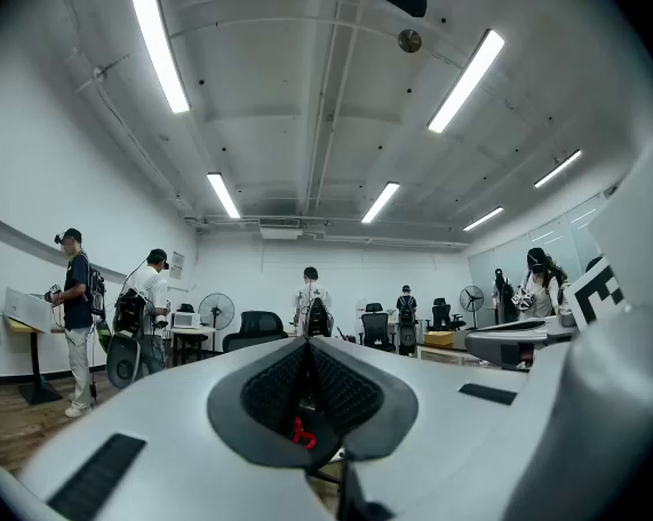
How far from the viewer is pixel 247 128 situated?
1.900 m

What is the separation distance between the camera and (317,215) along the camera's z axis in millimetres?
4174

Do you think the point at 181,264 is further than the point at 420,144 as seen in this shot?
Yes

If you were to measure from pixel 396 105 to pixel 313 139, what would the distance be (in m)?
1.269

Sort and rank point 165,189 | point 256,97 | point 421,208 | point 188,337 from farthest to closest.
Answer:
point 421,208 > point 188,337 > point 165,189 > point 256,97

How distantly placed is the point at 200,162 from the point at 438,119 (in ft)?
10.850

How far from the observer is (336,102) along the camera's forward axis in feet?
5.449

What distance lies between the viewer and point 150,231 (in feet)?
7.026

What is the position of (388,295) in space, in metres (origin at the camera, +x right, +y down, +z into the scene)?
(1.651, 0.934, 4.501)

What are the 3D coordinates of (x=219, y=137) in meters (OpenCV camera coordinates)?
(-1.543, -1.806, 1.907)

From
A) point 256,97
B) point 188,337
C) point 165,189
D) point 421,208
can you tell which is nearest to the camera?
point 256,97

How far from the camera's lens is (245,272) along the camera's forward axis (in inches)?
155.08

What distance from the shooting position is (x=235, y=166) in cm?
250.4

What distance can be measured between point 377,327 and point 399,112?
11.897ft

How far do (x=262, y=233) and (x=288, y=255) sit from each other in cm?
85.8

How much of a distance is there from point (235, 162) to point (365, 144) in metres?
2.213

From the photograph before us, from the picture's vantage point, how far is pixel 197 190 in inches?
107.11

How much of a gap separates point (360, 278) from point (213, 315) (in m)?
3.630

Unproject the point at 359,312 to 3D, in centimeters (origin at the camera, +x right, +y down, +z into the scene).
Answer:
(81.9, 127.6, 415.5)

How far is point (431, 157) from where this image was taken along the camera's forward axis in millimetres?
2767

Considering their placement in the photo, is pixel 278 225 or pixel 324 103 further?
pixel 278 225

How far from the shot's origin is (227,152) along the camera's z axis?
2.205 metres

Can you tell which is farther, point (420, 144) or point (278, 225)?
point (278, 225)
